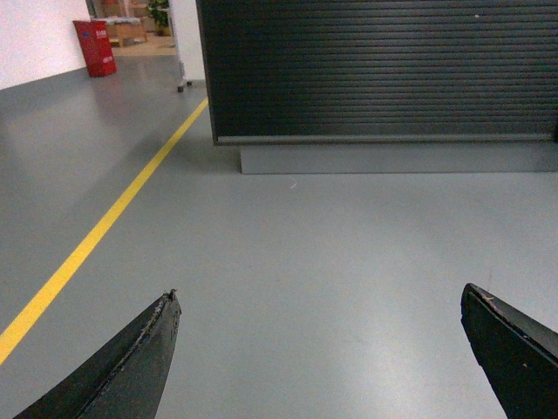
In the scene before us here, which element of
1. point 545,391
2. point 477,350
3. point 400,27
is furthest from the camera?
point 400,27

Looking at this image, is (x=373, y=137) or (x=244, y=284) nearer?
(x=244, y=284)

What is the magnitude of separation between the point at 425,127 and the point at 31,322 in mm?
1365

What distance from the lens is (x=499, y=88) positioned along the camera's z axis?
4.061 feet

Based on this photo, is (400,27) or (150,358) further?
(400,27)

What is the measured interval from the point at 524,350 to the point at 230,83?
130.6cm

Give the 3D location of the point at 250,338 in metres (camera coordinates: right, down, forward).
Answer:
(-0.084, 0.276, 0.783)

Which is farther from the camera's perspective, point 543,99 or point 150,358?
point 543,99

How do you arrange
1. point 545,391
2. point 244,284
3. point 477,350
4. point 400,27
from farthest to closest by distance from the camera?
point 400,27 > point 244,284 > point 477,350 > point 545,391

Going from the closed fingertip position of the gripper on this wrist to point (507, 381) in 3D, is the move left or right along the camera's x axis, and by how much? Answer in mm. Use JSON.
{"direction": "right", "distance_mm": 43}

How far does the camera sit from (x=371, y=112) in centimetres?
128.6

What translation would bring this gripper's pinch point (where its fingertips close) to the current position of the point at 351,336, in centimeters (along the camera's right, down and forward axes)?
(13.5, 25.0, 68.3)

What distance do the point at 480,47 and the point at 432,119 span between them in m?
0.27

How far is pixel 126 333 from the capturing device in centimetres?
8.2

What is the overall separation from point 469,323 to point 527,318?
0.057 ft

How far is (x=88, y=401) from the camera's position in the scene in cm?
6.4

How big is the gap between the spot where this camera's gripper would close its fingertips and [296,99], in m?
1.25

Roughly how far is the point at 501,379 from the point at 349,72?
1267mm

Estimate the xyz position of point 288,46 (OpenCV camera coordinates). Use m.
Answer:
(0.000, -0.574, 1.182)

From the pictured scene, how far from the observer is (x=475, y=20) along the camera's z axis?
3.714 feet

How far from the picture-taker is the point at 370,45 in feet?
3.85

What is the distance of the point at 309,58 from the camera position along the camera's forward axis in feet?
3.94

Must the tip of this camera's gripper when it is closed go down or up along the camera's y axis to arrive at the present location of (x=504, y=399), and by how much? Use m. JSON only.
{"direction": "down", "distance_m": 0.022}

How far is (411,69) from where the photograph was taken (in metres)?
1.21

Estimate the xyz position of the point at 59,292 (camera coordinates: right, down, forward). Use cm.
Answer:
(-60.3, 20.5, 91.1)

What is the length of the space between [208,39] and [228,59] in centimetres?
9.0

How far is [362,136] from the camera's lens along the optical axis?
1.33m
